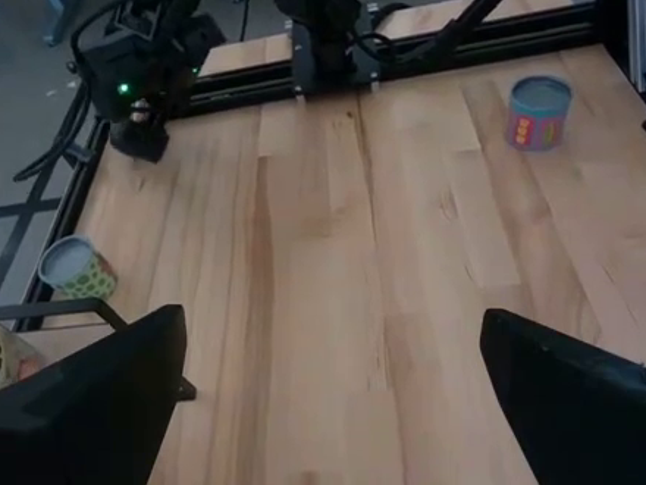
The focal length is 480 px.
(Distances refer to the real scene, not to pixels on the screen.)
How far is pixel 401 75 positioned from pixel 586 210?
0.321 metres

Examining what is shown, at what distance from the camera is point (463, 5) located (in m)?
0.771

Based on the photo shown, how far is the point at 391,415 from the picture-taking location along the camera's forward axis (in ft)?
1.331

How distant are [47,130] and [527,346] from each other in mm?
2805

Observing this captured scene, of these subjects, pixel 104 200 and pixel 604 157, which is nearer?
pixel 604 157

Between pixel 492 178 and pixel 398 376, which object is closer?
pixel 398 376

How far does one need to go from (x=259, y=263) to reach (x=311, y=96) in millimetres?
298

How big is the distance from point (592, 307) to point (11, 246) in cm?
212.6

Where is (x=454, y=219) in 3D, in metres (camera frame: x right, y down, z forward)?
(0.141, -0.024, 0.522)

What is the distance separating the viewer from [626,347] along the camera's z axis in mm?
411

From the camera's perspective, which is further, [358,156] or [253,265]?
[358,156]

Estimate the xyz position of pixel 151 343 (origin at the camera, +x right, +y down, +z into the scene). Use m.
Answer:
(-0.031, 0.018, 0.083)

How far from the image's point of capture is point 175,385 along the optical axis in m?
0.097

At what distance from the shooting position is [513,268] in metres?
0.475

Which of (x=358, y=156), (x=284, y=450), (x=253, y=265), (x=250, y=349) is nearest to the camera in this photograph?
(x=284, y=450)

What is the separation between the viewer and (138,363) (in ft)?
0.255

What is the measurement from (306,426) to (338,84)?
47.1 cm

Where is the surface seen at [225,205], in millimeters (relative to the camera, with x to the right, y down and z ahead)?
(-123, -47, 592)

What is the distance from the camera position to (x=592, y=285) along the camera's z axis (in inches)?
17.71

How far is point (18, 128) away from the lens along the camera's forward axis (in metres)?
2.462

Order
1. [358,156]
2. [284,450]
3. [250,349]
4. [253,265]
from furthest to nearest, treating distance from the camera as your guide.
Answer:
[358,156], [253,265], [250,349], [284,450]

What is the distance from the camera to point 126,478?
7.6cm

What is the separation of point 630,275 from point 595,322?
0.208 ft
